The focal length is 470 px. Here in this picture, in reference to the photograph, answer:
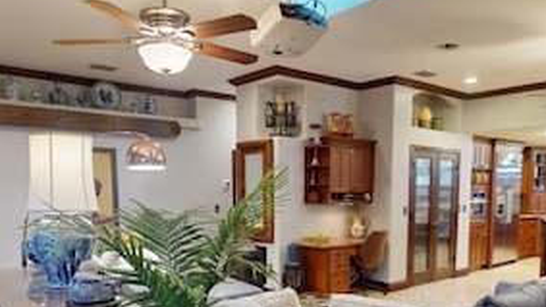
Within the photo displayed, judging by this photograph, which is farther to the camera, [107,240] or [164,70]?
[164,70]

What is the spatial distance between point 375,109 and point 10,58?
4350 millimetres

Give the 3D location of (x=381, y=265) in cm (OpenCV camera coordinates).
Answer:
(147, 155, 628)

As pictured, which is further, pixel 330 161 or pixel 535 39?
pixel 330 161

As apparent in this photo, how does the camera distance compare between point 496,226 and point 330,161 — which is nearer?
point 330,161

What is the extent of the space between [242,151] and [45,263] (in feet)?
13.3

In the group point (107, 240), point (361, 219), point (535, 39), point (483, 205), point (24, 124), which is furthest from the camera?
point (483, 205)

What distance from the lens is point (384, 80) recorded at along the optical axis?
6.31 meters

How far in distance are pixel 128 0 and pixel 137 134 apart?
9.00ft

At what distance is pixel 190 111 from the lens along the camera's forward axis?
6.97m

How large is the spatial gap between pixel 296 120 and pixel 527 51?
2.60 m

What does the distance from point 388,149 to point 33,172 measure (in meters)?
4.75

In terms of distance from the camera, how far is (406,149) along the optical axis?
21.1ft

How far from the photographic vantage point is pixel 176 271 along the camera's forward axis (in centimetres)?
159

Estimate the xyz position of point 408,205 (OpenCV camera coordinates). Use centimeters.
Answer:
(185, 75, 645)

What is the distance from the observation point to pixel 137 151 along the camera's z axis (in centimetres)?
484

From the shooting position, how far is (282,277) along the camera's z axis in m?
5.85

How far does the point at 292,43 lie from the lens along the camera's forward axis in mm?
3048

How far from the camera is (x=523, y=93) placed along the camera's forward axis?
6.60 metres

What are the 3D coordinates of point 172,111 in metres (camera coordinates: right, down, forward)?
(-1.40, -0.54, 6.86)

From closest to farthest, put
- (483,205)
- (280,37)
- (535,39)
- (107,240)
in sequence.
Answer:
1. (107,240)
2. (280,37)
3. (535,39)
4. (483,205)

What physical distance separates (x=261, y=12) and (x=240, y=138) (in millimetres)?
2571

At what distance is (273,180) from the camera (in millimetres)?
1777
